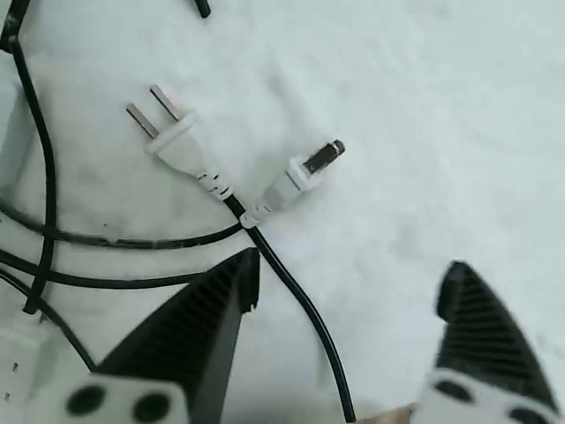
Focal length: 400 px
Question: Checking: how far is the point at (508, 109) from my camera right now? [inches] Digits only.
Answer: 6.0

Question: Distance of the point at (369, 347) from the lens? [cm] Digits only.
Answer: 20.0

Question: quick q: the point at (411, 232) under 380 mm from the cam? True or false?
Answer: True

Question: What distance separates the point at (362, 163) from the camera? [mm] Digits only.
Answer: 165

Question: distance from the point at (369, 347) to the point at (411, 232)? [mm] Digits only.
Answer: 66

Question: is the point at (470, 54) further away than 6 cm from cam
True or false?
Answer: True

